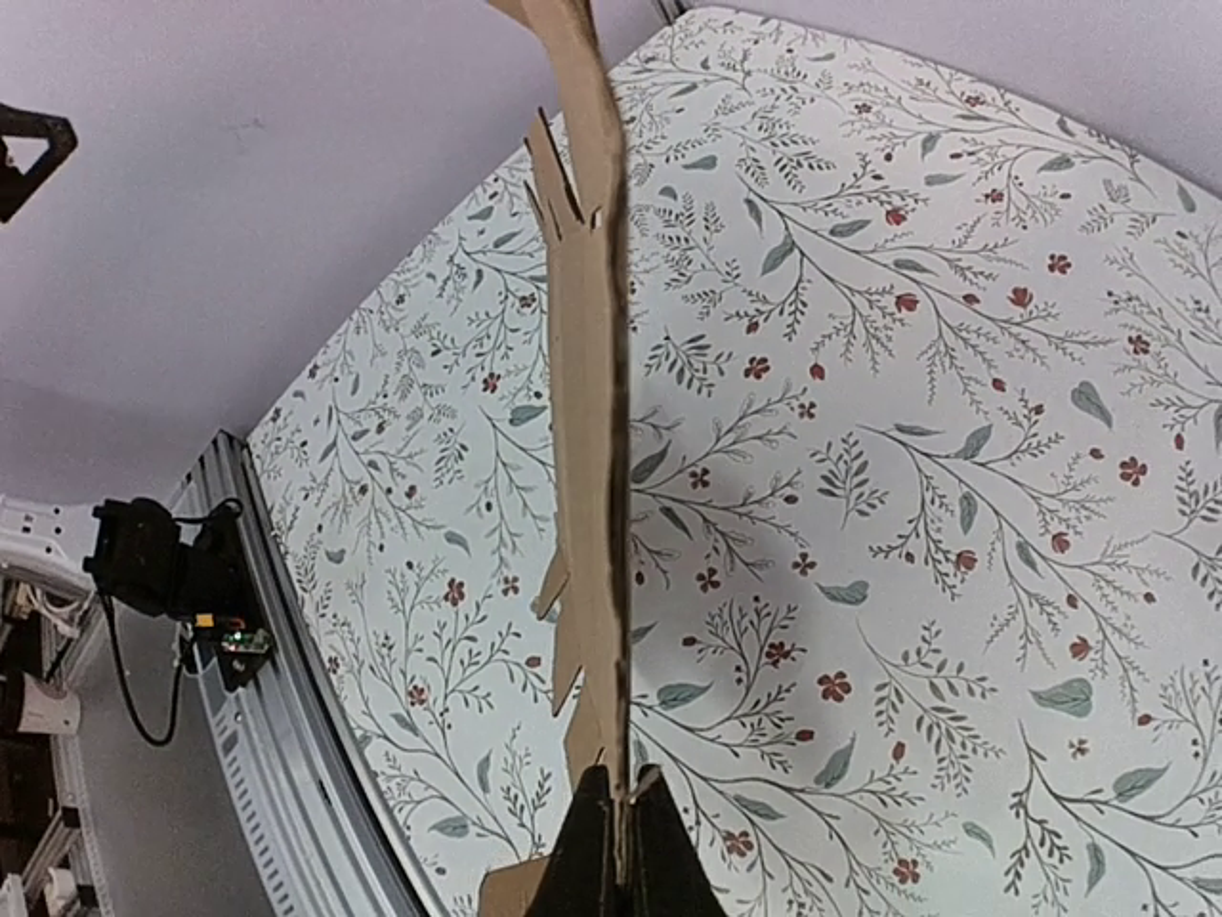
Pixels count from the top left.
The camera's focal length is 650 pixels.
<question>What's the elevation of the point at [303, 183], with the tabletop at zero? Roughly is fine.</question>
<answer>about 5 in</answer>
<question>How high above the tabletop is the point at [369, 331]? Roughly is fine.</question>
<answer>about 0 in</answer>
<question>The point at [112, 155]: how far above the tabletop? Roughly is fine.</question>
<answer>about 12 in</answer>
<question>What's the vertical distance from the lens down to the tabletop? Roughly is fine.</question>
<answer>about 14 in</answer>
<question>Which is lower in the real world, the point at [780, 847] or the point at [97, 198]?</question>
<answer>the point at [780, 847]</answer>
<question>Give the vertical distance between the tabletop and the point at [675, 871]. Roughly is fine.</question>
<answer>about 11 in</answer>
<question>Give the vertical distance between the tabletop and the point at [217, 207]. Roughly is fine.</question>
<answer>about 7 in</answer>
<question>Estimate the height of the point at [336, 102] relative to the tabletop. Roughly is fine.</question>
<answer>about 6 in</answer>
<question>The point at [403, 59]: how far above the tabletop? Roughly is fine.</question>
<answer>about 6 in</answer>
